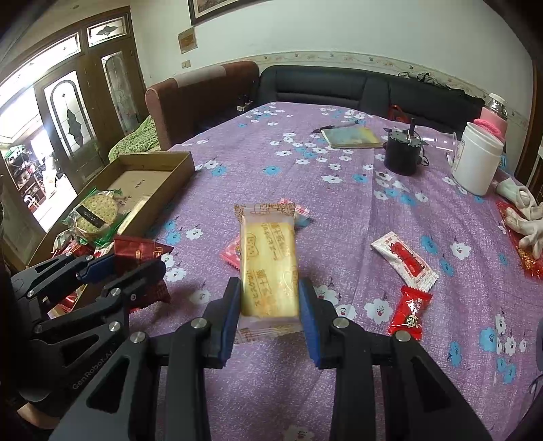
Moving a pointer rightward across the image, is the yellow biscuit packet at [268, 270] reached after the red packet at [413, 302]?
no

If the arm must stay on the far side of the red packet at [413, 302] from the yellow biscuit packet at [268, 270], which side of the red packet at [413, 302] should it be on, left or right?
right

